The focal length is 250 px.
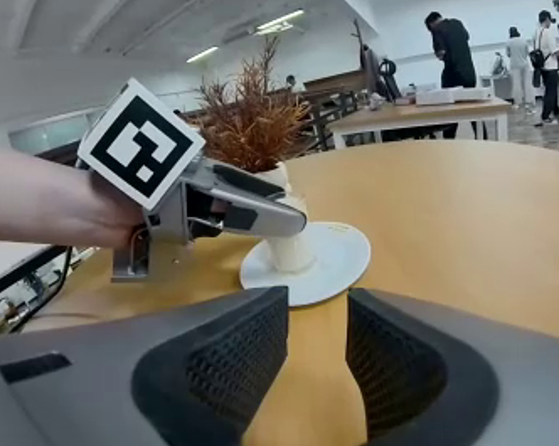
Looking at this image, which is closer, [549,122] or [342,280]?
[342,280]

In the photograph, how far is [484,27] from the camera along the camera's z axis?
10.676ft

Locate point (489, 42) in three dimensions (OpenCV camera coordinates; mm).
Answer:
(4388, -3663, 3373)

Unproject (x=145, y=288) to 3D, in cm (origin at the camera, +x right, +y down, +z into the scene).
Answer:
(-18.6, 9.5, 34.9)

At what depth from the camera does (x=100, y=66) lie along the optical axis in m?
5.00

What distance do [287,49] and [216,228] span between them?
698.5cm

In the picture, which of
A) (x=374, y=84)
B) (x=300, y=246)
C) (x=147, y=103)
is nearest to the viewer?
(x=147, y=103)

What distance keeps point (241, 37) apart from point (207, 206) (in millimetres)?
6655

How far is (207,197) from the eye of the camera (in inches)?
8.48

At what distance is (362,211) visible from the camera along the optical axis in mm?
388

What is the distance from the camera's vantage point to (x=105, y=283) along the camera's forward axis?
1.276 ft

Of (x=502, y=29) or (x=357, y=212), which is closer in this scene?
(x=357, y=212)

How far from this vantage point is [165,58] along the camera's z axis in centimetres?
572.2

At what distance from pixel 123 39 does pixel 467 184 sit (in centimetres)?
707.4

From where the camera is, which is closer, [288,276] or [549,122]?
[288,276]

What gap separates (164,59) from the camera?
573.0 cm

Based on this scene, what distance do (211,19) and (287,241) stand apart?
6183mm

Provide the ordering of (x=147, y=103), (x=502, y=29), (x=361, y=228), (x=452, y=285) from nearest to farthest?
1. (x=147, y=103)
2. (x=452, y=285)
3. (x=361, y=228)
4. (x=502, y=29)

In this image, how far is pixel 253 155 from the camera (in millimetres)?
400

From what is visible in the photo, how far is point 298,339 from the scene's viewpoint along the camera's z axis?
21.4 cm

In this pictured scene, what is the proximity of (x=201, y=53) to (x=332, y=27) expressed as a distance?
3.42 metres

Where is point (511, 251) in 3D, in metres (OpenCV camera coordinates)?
(0.238, 0.042, 0.206)

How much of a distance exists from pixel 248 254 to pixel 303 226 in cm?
11.1
